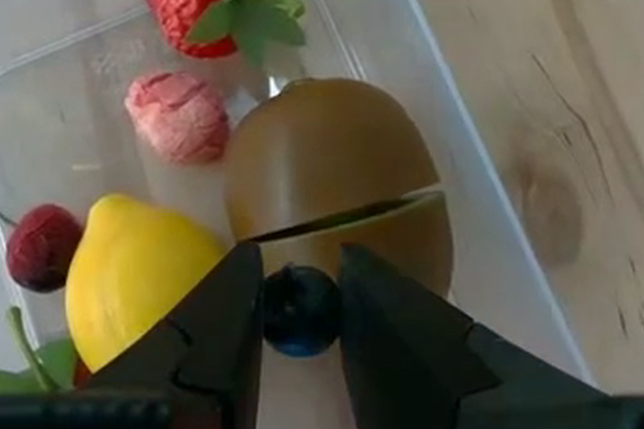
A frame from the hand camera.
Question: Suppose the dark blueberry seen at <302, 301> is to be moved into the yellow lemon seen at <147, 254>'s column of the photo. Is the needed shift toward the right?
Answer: No

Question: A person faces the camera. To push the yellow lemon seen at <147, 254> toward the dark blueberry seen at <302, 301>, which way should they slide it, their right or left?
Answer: Left

